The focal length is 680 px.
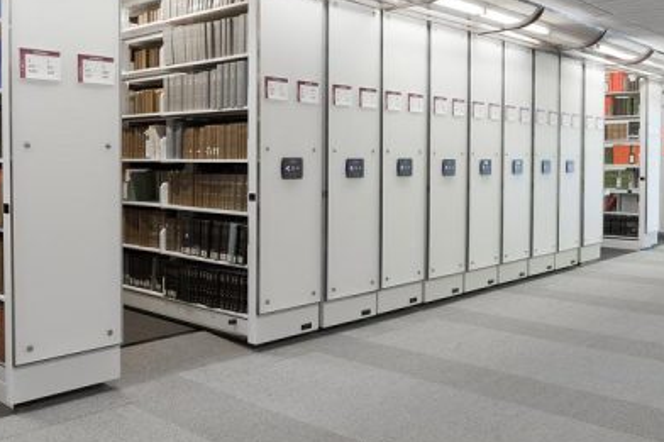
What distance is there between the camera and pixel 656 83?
35.1 feet

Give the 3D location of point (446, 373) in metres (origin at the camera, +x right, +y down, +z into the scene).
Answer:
(0.69, 0.93, 4.33)

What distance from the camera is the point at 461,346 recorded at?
16.3 feet

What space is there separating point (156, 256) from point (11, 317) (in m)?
2.26

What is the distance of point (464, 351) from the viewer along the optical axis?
4.83 metres

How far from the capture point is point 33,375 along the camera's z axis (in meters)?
3.47

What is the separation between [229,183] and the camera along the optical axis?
15.8 feet

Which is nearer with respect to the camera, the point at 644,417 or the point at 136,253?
the point at 644,417

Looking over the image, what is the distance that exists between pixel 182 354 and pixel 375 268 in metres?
1.79

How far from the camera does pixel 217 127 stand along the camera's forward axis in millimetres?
4842

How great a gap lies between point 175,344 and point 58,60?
85.2 inches

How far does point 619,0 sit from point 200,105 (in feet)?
12.9

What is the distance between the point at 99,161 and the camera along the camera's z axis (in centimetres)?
365

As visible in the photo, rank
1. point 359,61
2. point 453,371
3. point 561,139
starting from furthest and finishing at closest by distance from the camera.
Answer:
point 561,139, point 359,61, point 453,371

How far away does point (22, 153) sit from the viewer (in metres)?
3.33

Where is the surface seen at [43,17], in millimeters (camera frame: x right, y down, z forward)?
(-1482, -1043, 3339)

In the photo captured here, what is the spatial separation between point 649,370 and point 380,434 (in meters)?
2.18

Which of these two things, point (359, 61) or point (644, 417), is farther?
point (359, 61)

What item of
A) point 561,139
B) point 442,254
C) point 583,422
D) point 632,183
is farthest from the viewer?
point 632,183

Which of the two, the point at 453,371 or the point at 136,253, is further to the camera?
the point at 136,253

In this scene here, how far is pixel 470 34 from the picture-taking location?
650 centimetres

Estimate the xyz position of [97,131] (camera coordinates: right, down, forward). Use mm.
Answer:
(-1286, -491, 3627)

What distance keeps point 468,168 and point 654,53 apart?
12.2 feet
